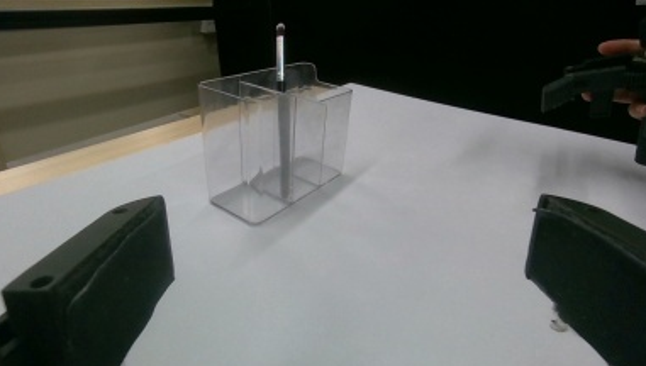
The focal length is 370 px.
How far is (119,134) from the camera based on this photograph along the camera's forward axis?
151.3cm

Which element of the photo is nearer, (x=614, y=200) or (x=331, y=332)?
(x=331, y=332)

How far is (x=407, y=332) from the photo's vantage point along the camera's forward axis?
20.9cm

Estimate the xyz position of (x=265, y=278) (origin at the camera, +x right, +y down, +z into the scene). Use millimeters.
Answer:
(-38, 62, 237)

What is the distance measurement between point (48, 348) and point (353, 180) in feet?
1.044

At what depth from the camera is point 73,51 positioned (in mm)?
1269

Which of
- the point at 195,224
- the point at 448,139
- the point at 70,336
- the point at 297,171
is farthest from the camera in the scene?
the point at 448,139

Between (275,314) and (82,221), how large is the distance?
0.174 metres

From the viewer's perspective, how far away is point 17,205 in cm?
28.4

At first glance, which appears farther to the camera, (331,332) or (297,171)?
(297,171)

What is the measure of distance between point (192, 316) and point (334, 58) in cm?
121.7

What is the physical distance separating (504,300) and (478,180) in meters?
0.172

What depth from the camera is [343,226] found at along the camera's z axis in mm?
296

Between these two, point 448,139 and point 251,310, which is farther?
point 448,139

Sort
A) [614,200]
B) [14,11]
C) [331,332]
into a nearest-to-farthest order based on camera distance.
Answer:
1. [331,332]
2. [614,200]
3. [14,11]

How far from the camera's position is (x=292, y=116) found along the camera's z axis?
0.272 metres

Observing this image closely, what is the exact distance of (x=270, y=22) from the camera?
4.678 feet

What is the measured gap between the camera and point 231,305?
0.215m

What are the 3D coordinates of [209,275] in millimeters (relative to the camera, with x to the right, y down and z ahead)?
(-74, 60, 235)

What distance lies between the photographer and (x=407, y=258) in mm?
266

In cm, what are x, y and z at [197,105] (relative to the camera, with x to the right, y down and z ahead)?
(-62.4, -38.3, 180.7)

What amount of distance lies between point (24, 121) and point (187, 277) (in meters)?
1.377

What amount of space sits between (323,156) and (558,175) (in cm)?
26.9
